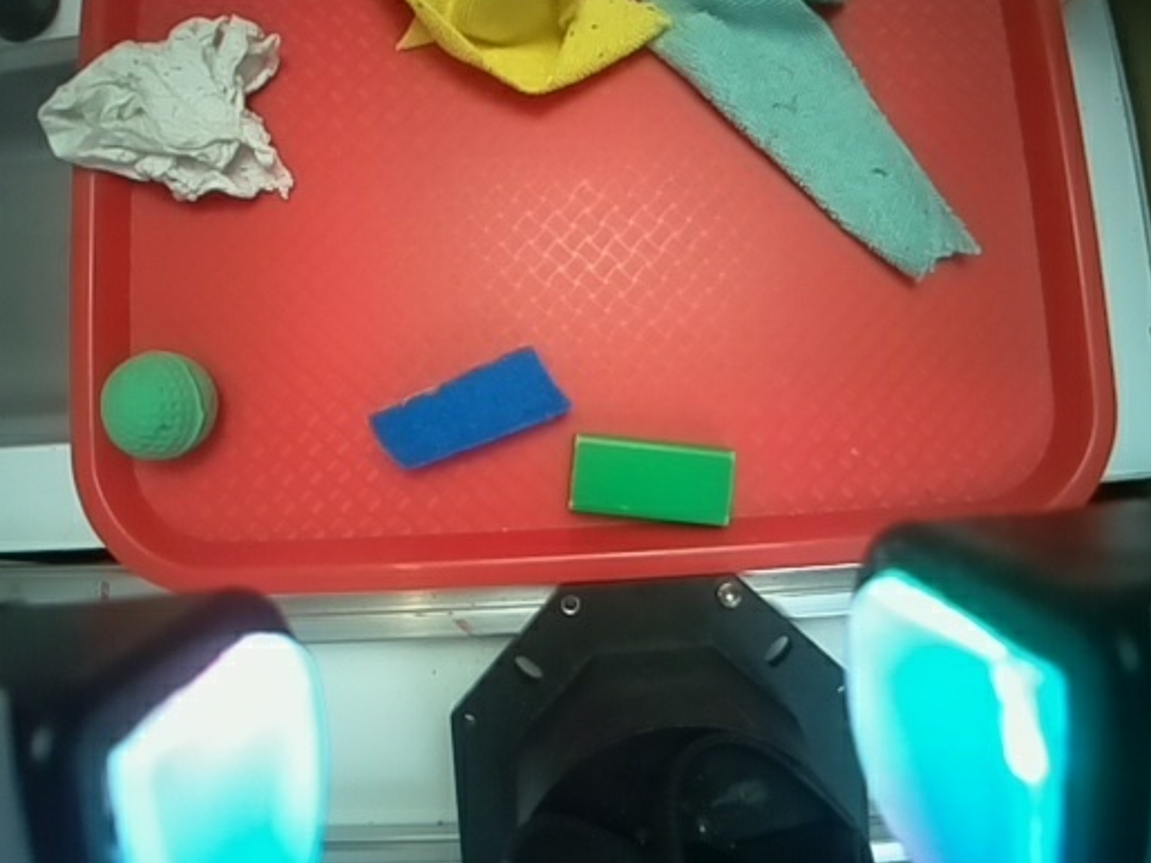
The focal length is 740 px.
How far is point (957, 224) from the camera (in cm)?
34.2
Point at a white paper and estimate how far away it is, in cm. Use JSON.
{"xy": [168, 108], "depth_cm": 32.5}
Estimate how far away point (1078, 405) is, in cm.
33.2
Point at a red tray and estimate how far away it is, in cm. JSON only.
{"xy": [584, 251], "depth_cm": 34.2}
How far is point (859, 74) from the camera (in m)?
0.35
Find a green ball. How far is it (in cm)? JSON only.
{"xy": [159, 405], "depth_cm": 30.3}
